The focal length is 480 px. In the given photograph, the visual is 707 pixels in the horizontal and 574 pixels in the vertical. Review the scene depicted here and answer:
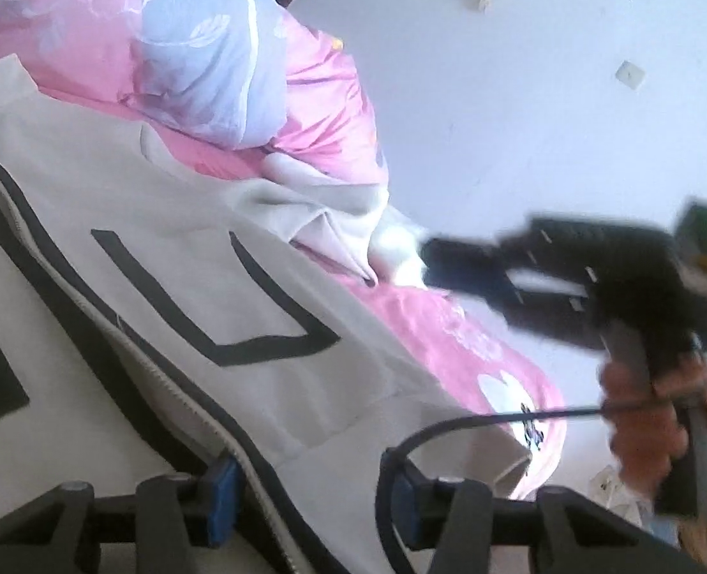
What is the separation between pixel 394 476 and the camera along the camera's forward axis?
11.7cm

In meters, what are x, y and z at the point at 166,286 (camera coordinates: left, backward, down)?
(0.104, -0.250, -0.002)

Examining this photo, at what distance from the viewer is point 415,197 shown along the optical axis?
1.616 m

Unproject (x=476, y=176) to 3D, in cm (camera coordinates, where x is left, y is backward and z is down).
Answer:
(-41.2, -152.8, -37.5)

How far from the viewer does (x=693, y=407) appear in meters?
0.183

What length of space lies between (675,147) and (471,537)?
166.1 centimetres

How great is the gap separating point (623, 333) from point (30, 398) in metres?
0.258

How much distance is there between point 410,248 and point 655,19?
1523mm

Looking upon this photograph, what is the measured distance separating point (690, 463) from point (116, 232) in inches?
13.52

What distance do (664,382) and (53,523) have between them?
24.0 centimetres

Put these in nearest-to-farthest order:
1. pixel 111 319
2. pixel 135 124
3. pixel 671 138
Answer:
pixel 111 319 → pixel 135 124 → pixel 671 138

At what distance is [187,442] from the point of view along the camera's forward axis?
0.159m

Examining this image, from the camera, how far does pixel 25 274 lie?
182 millimetres

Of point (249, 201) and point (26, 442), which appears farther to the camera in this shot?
point (249, 201)

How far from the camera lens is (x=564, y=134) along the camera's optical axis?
1405 millimetres

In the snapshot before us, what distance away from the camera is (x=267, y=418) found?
0.660ft

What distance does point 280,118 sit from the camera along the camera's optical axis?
70.9 cm

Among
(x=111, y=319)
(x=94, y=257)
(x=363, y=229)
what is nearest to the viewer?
(x=111, y=319)

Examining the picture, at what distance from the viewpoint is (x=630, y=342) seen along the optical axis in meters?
0.205

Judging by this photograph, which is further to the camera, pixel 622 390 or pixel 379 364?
pixel 379 364

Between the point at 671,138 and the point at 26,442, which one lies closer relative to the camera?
the point at 26,442

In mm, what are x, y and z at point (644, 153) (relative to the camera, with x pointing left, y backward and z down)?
(-950, -1298, -460)

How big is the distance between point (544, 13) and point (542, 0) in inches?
2.45
